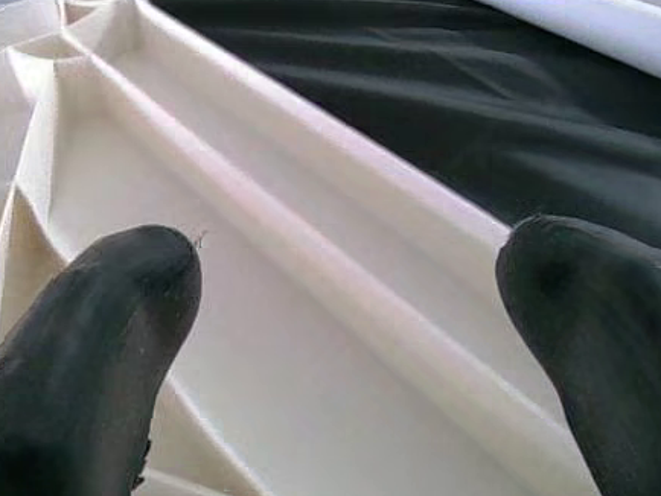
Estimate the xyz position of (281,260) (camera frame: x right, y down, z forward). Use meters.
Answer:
(-0.018, 0.004, 0.228)

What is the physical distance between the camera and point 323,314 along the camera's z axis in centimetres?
21.1

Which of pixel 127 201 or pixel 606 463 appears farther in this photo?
pixel 127 201

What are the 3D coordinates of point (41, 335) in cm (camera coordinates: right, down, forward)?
(-3.0, 0.9, 6.5)

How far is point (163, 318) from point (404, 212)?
160 mm

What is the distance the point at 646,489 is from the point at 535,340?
2.7 cm

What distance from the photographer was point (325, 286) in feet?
0.717

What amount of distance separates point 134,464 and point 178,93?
270 millimetres

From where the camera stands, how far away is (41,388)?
6.0 centimetres

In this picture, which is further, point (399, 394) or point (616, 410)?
point (399, 394)

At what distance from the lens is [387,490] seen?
164 mm

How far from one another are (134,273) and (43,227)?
0.180 metres

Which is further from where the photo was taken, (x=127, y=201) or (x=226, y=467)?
(x=127, y=201)

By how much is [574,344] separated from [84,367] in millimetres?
59

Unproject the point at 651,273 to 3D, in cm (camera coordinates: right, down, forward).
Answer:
(3.7, 0.3, 7.3)

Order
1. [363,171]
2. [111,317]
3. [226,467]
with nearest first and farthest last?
[111,317] < [226,467] < [363,171]

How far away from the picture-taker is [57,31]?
334 millimetres

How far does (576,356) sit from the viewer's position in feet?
0.266

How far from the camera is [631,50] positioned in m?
0.364

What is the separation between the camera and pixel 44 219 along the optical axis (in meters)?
0.244

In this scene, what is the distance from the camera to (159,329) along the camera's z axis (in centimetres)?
8.3

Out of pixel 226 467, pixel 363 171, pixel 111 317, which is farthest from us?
pixel 363 171

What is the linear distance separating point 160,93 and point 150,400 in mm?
266
